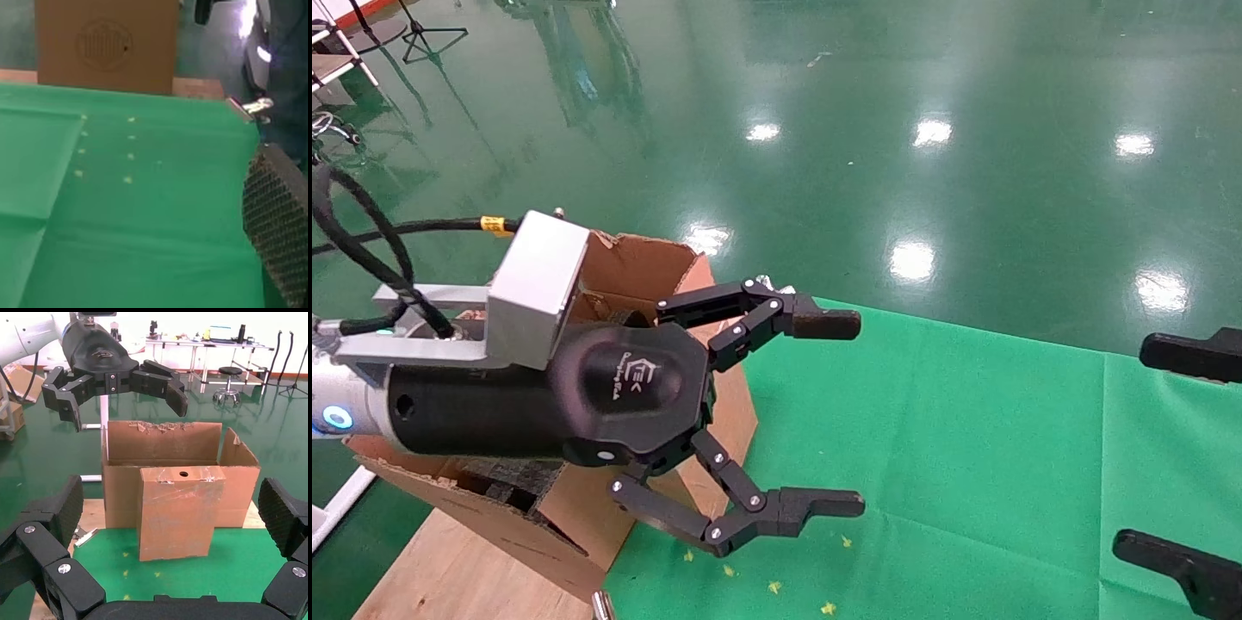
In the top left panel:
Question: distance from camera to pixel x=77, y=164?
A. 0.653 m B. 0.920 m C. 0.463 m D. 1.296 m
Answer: B. 0.920 m

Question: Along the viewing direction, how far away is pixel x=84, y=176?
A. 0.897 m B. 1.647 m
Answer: A. 0.897 m

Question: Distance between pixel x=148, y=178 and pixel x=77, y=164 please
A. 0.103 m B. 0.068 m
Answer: A. 0.103 m

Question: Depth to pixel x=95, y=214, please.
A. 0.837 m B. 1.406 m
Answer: A. 0.837 m

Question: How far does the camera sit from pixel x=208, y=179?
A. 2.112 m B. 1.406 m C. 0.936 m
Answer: C. 0.936 m

